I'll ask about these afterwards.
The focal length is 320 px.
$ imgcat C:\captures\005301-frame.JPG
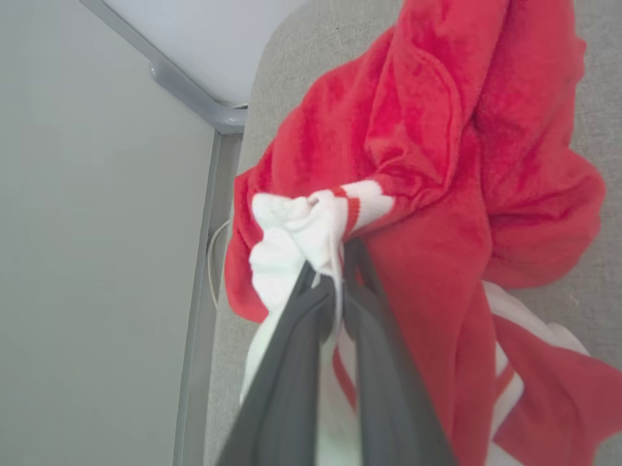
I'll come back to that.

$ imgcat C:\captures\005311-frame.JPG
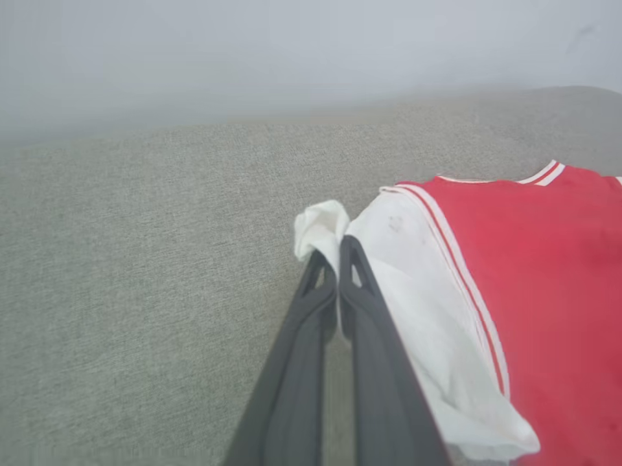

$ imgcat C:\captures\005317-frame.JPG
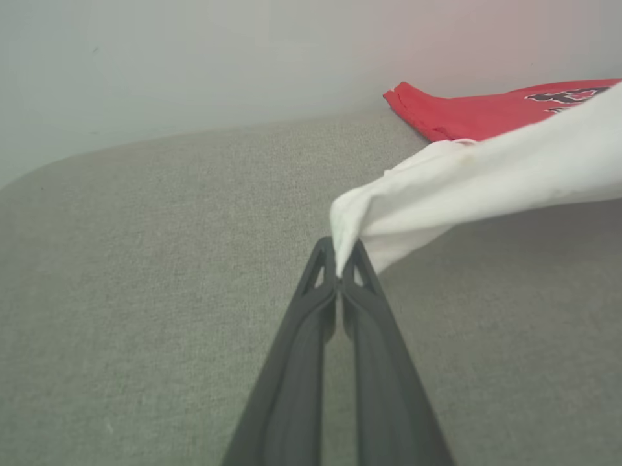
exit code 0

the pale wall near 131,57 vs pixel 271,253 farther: the pale wall near 131,57
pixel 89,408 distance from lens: 15.9 cm
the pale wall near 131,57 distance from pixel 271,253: 37.1 cm
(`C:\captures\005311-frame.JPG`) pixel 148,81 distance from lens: 38.7 cm
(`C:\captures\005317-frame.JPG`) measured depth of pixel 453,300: 16.2 cm
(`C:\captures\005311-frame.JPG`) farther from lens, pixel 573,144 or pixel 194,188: pixel 573,144
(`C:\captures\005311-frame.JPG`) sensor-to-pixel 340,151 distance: 29.6 cm
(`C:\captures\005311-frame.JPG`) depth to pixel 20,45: 32.2 cm
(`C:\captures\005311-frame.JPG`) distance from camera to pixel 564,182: 28.8 cm
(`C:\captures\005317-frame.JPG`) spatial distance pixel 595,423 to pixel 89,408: 23.0 cm
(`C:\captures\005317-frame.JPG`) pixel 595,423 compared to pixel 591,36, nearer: pixel 595,423
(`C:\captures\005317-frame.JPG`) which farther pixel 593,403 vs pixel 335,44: pixel 335,44
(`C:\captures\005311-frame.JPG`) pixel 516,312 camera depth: 20.0 cm
